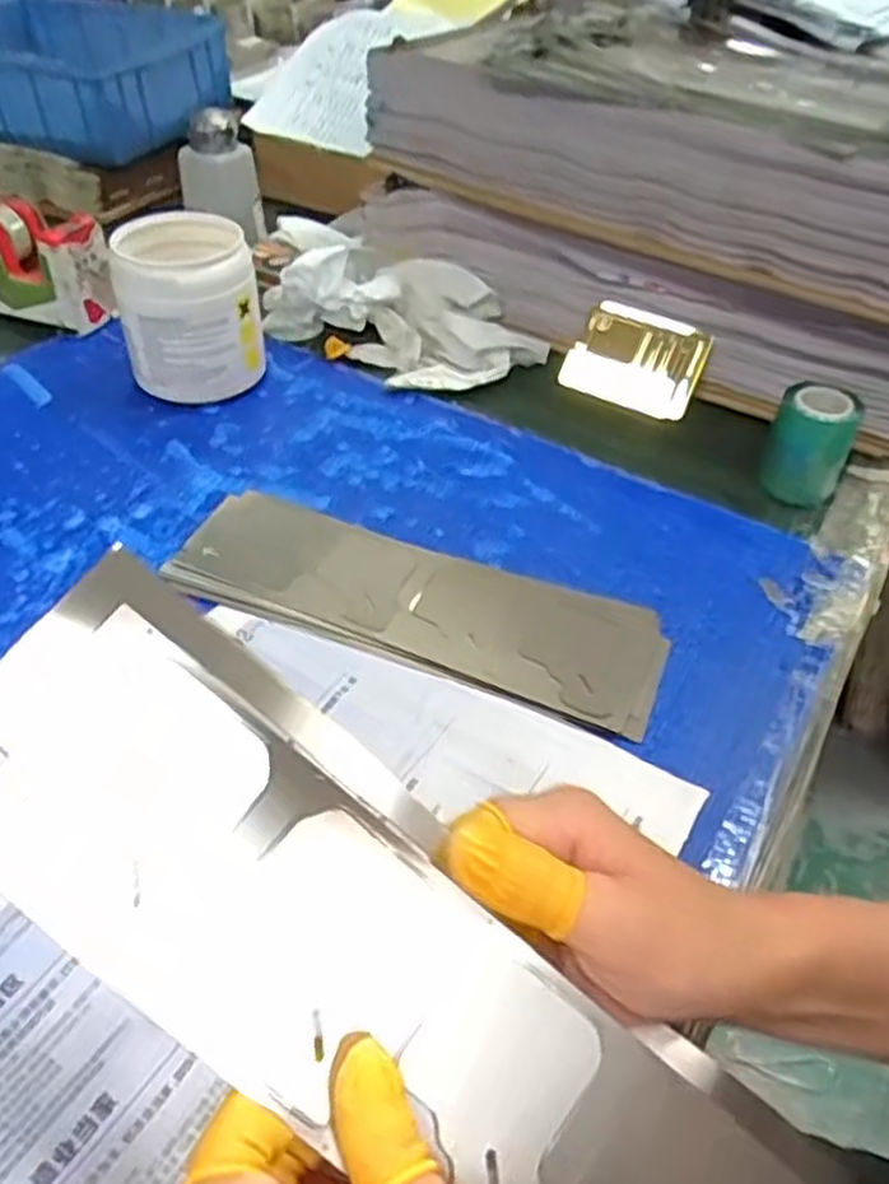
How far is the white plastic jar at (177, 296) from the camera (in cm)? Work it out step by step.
Edges: (187, 210), (187, 406)
True span ≈ 13.9 cm
Apparent span = 406 - 210 = 196 px
Focal length ≈ 880 px
Distance from the camera = focal length × true span / apparent span = 880 × 13.9 / 196 = 62.4 cm
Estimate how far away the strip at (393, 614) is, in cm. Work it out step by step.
Edges: (199, 527), (658, 682)
True span ≈ 27.4 cm
Apparent span = √((658 - 199)² + (682 - 527)²) = 484 px
Distance from the camera = focal length × true span / apparent span = 880 × 27.4 / 484 = 49.8 cm
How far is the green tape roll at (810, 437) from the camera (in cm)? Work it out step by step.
Edges: (831, 386), (785, 504)
True span ≈ 8.3 cm
Apparent span = √((831 - 785)² + (504 - 386)²) = 127 px
Distance from the camera = focal length × true span / apparent span = 880 × 8.3 / 127 = 57.5 cm
